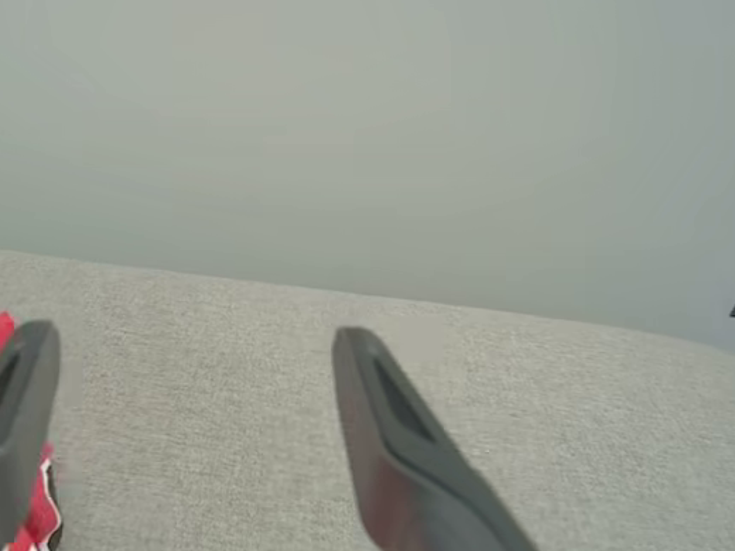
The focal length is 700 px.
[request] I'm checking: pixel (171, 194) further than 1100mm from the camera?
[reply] No.
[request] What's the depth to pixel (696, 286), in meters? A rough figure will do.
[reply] 0.67m.
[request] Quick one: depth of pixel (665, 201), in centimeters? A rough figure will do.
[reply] 63cm.
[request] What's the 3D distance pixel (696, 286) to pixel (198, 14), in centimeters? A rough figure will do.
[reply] 47cm.
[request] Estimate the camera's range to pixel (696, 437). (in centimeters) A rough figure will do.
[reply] 38cm.
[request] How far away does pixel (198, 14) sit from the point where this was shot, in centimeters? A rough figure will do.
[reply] 53cm.
